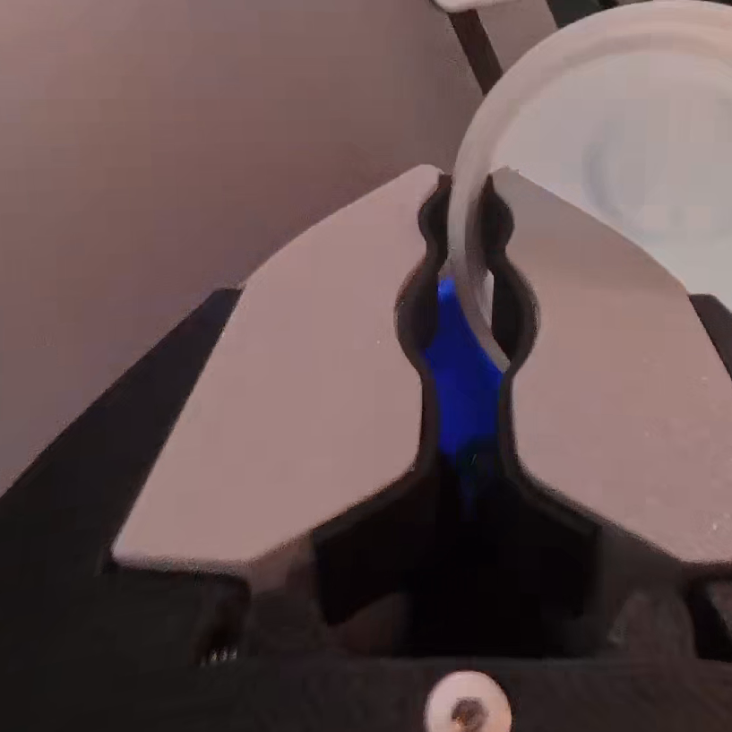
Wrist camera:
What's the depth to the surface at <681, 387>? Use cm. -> ~8.0 centimetres
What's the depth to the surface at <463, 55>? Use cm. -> ~55.3 centimetres
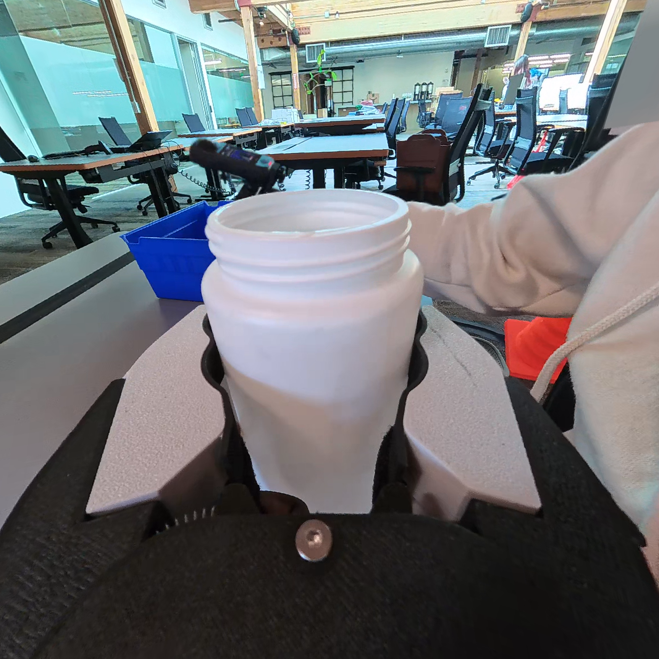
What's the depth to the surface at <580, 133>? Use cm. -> ~282.2 centimetres
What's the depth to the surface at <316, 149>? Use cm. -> ~168.6 centimetres
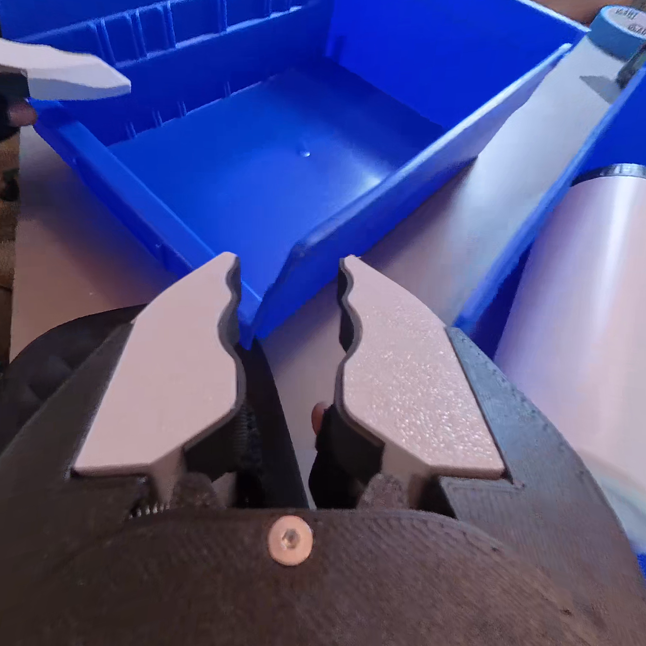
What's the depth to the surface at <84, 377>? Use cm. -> ~7.6 centimetres
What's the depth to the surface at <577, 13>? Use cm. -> ~48.4 centimetres
